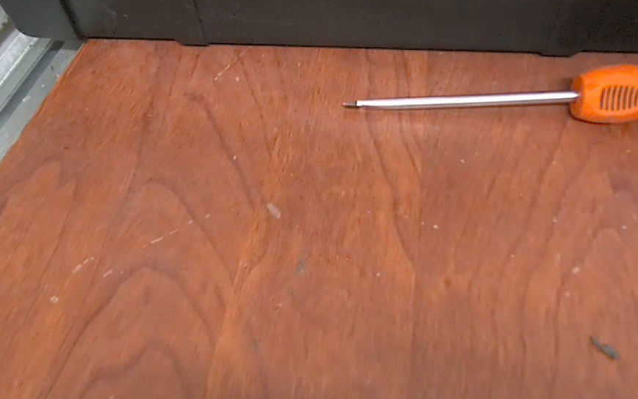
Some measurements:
Prompt: What depth would a depth sensor at the camera report for the spot at (53, 321)?
Response: about 184 mm

Prompt: What depth would a depth sensor at the camera report for the spot at (384, 211)?
Response: about 195 mm

Prompt: What depth would a depth sensor at the camera report for the spot at (0, 318)?
Response: about 187 mm

Prompt: What depth would a depth sensor at the camera report for the spot at (492, 191)?
Response: about 196 mm

Prompt: What depth would a depth sensor at the camera report for the spot at (515, 181)?
Response: about 198 mm

Prompt: What depth would a depth sensor at the camera report for the spot at (68, 183)?
Response: about 222 mm

Prompt: 300 mm: is the spot at (43, 262) farther than that from the camera? (yes/no)
Response: no

